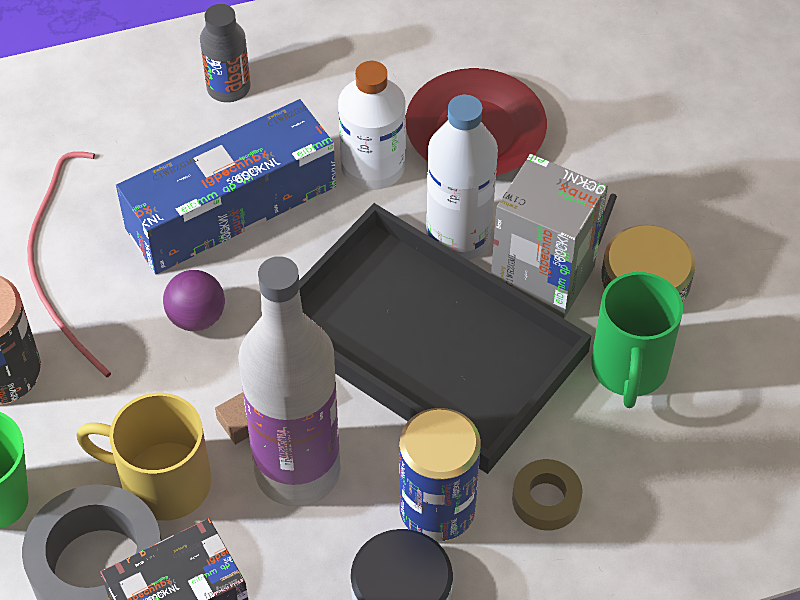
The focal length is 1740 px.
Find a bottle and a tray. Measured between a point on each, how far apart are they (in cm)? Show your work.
Bottle: pixel (290, 393), depth ≈ 136.2 cm
Tray: pixel (437, 331), depth ≈ 161.5 cm
Offset in the image plane ≈ 12.8 cm
Depth offset = 161.5 - 136.2 = 25.3 cm
Total distance = √(offset in the image plane² + depth offset²) = √(12.8² + 25.3²) = 28.4 cm
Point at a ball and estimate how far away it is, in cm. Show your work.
Location: (193, 300)
Opposite edges: (163, 300), (224, 300)
Span in pixels = 224 - 163 = 61 px
Real span ≈ 5.5 cm
Distance from the camera = focal length × real span / span in pixels = 1740 × 5.5 / 61 = 156.9 cm
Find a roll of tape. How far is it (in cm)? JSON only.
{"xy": [76, 522], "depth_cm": 148.0}
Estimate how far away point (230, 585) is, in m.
1.290
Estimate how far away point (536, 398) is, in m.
1.546
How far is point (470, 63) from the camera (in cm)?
180.4
